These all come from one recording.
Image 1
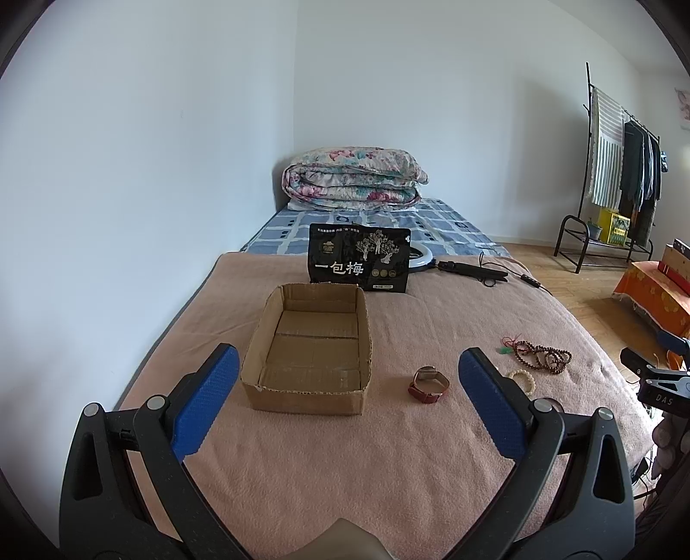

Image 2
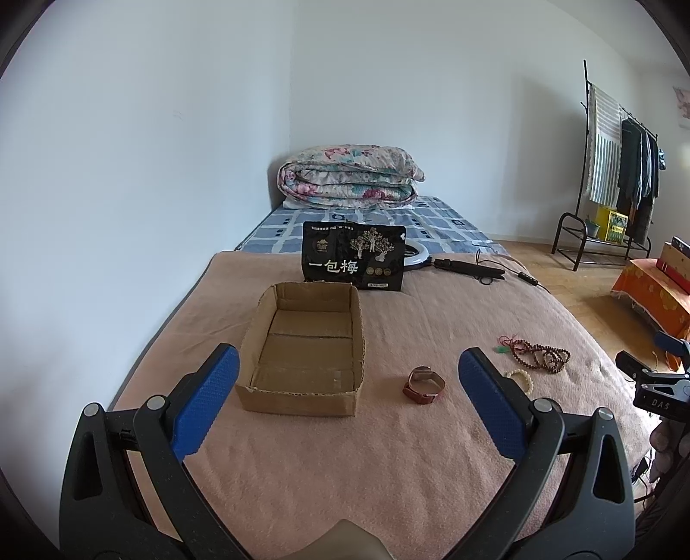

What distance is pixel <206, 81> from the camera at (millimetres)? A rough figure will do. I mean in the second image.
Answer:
522 mm
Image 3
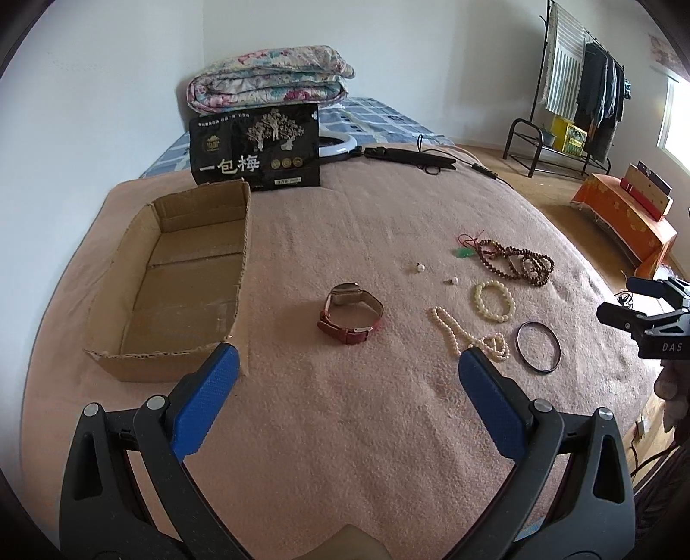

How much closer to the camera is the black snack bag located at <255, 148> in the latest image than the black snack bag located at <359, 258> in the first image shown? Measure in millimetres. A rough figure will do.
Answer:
207 mm
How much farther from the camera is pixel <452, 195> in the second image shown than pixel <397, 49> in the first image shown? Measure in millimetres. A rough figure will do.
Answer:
485 mm
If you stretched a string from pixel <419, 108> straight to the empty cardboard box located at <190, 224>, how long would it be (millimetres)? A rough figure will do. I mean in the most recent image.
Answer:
1795 mm
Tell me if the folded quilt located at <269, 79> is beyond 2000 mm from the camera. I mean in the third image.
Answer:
No
